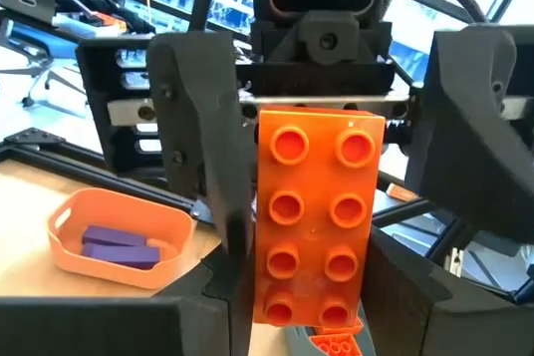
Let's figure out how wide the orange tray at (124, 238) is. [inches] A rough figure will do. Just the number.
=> 4
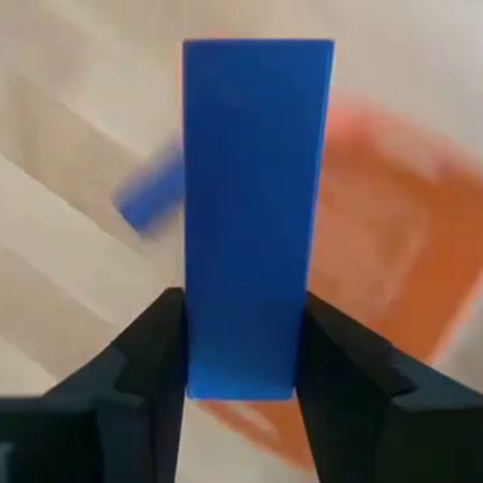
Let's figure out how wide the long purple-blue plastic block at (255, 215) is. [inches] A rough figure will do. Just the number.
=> 1
